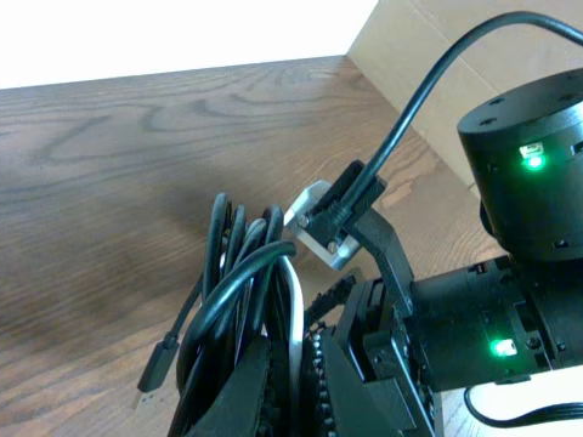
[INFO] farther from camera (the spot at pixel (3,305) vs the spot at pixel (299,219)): spot at pixel (3,305)
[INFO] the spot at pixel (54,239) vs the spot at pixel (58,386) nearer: spot at pixel (58,386)
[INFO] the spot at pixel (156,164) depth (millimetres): 478
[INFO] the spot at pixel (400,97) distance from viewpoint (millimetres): 847
